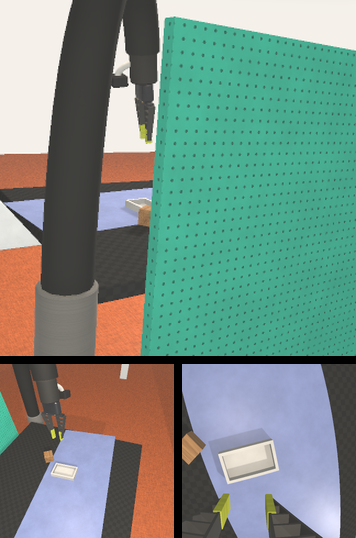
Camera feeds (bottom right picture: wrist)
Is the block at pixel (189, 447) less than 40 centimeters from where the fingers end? Yes.
